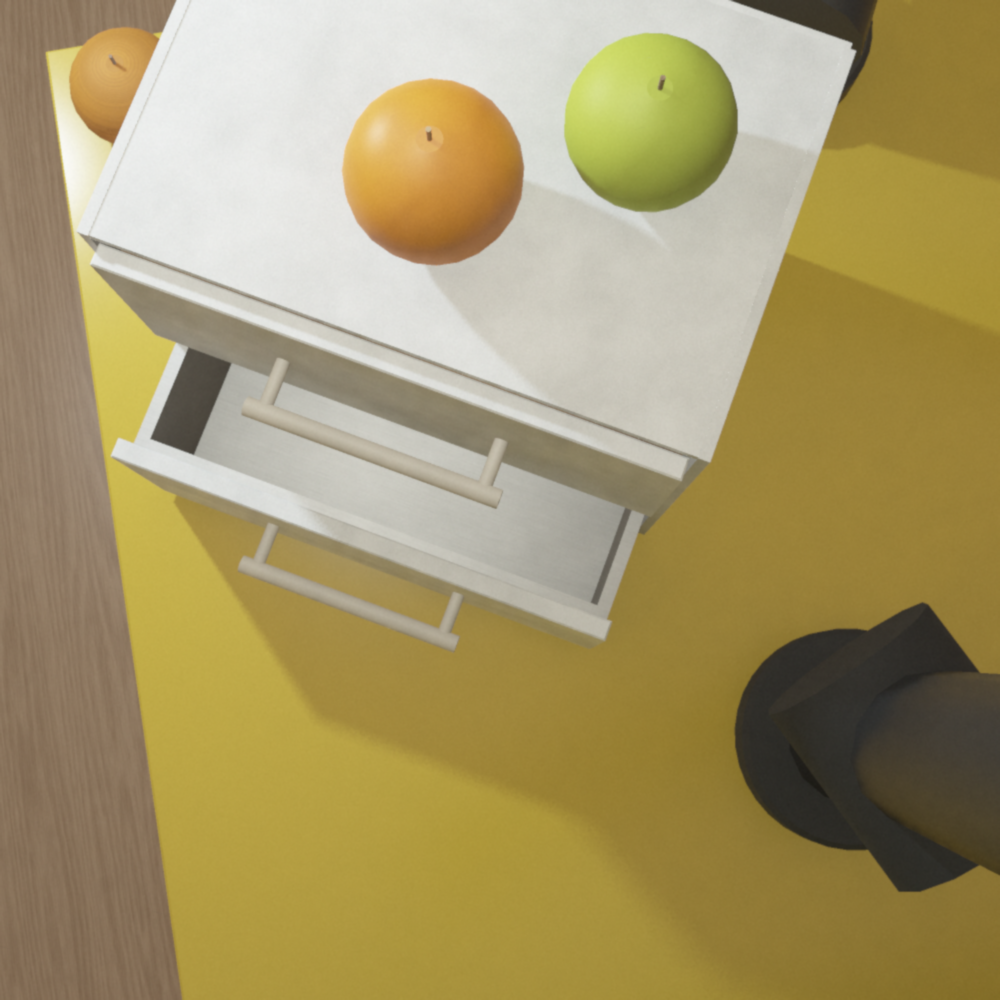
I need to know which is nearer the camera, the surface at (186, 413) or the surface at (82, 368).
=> surface at (186, 413)
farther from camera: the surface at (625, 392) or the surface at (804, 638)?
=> surface at (804, 638)
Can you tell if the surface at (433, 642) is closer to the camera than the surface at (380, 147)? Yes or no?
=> no
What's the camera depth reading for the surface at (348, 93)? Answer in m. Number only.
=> 0.669
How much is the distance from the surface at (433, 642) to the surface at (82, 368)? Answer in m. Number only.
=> 0.924
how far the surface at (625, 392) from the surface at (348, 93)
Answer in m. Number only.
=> 0.203
